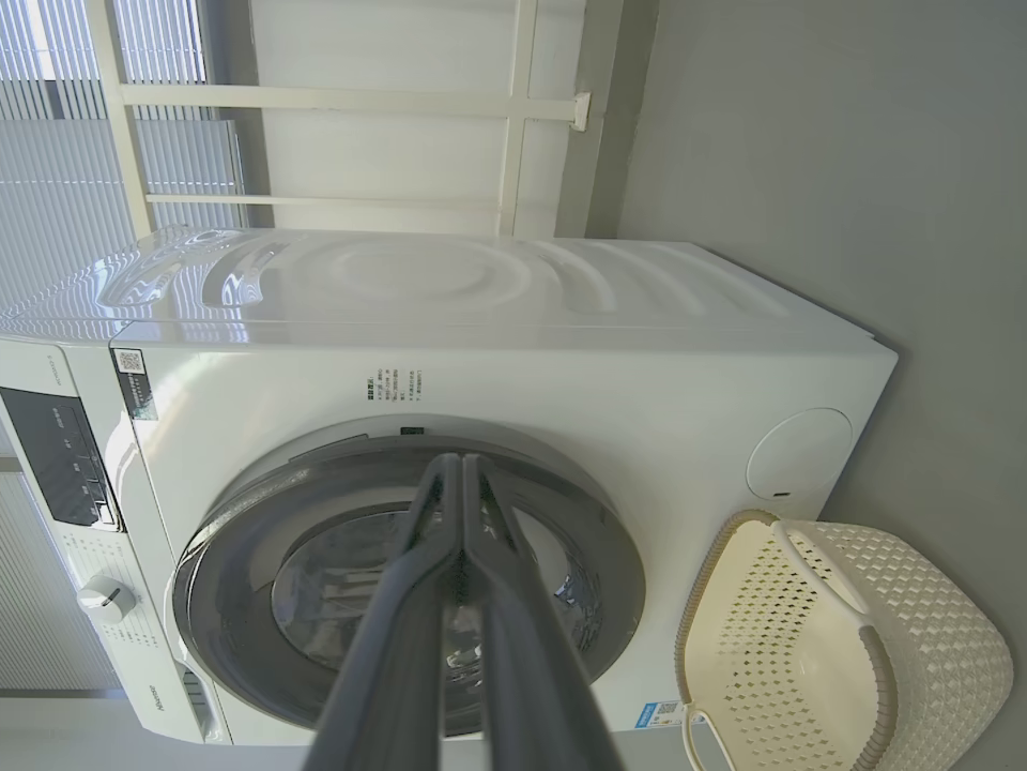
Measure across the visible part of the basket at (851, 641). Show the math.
True size: about 28.2 cm
Edge pixels: (677, 641), (1003, 641)
Apparent size = 1003 - 677 = 326 px
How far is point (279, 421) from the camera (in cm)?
43.8
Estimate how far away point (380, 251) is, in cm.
62.8
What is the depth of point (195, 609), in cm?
48.1
